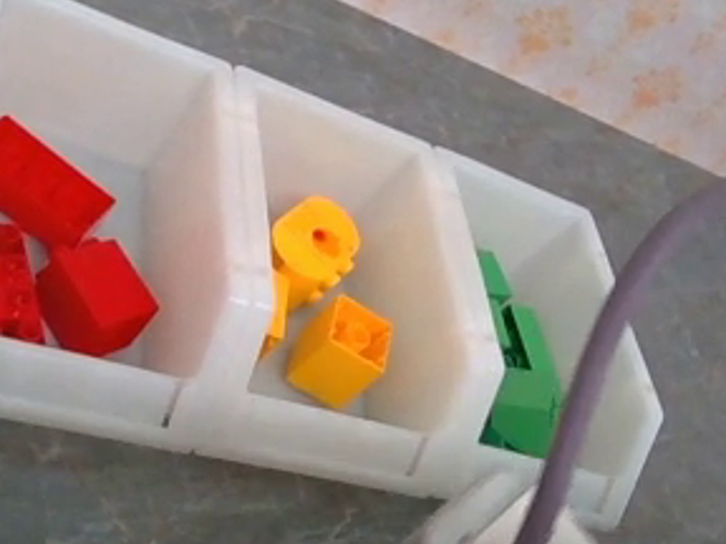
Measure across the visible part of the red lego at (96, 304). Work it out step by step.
True size ≈ 4.8 cm
Edge pixels: (59, 249), (124, 346)
Apparent size = √((124 - 59)² + (346 - 249)²) = 117 px
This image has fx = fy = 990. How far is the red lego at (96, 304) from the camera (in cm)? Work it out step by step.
Distance from the camera = focal length · true size / apparent size = 990 · 4.8 / 117 = 40.6 cm
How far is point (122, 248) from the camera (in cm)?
42.7
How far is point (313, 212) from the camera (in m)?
0.51
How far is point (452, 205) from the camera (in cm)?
50.7
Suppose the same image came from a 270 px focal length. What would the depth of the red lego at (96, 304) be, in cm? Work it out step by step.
Distance from the camera = focal length · true size / apparent size = 270 · 4.8 / 117 = 11.1 cm
